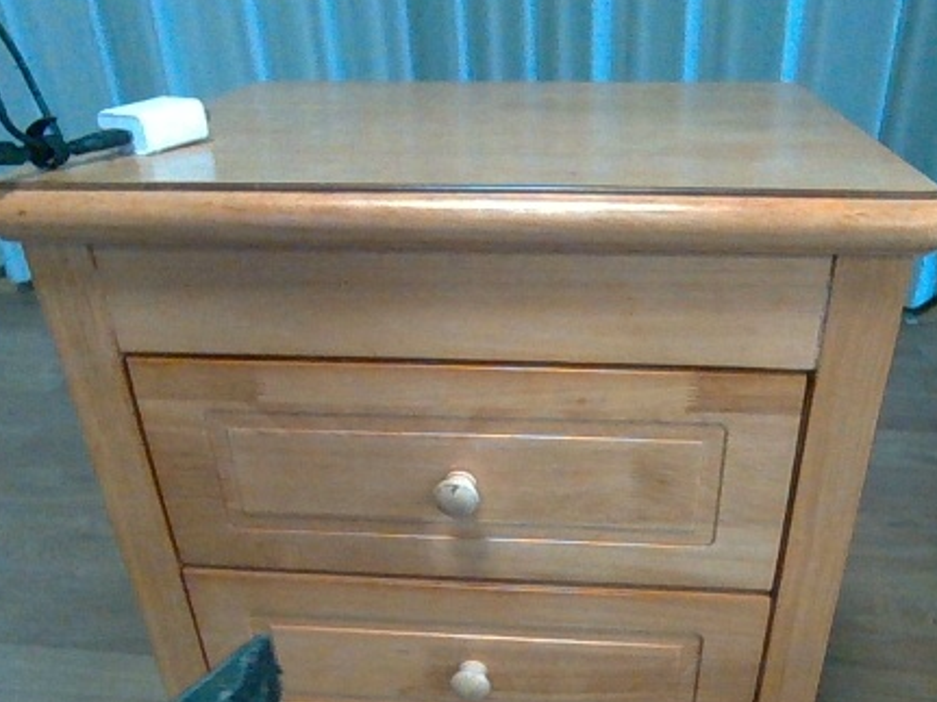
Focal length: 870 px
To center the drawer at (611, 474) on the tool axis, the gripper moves 4 centimetres right and 18 centimetres down.
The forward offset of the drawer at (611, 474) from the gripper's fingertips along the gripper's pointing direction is 34 centimetres.
